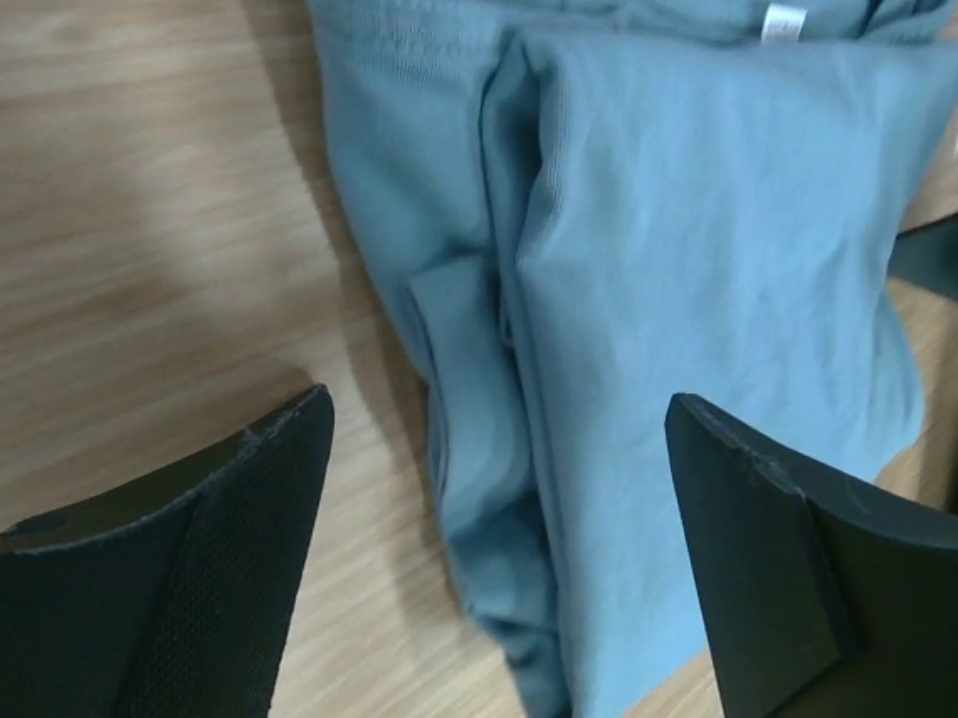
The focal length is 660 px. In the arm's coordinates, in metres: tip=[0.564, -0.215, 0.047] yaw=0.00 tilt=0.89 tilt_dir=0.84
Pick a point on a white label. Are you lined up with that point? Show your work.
White label: at (782, 24)
Where the gripper would land, going straight down: (477, 387)
Error right in the image ≈ 0.127 m
Error up in the image ≈ 0.094 m
Image right, in the arm's axes = (cos(yaw), sin(yaw)) = (cos(0.00), sin(0.00)) = (1.000, 0.000)
Image up, in the arm's axes = (-sin(yaw), cos(yaw)) = (0.000, 1.000)
Move = error right × image right + error up × image up = 0.127 × (1.000, 0.000) + 0.094 × (0.000, 1.000) = (0.127, 0.094) m
Goal = tip + move = (0.564, -0.215) + (0.127, 0.094) = (0.691, -0.121) m
Length of the move = √(0.127² + 0.094²) = 0.158 m
Lined up (within 0.02 m)? 0.158 ≥ 0.02, so no
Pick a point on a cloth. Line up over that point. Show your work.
Cloth: at (457, 19)
Where the gripper would land, going straight down: (477, 387)
Error right in the image ≈ -0.010 m
Error up in the image ≈ 0.079 m
Image right, in the arm's axes = (cos(yaw), sin(yaw)) = (cos(0.00), sin(0.00)) = (1.000, 0.000)
Image up, in the arm's axes = (-sin(yaw), cos(yaw)) = (0.000, 1.000)
Move = error right × image right + error up × image up = -0.010 × (1.000, 0.000) + 0.079 × (0.000, 1.000) = (-0.010, 0.079) m
Goal = tip + move = (0.564, -0.215) + (-0.010, 0.079) = (0.554, -0.136) m
Length of the move = √((-0.010)² + 0.079²) = 0.080 m
Lined up before the move (within 0.02 m)? 0.080 ≥ 0.02, so no
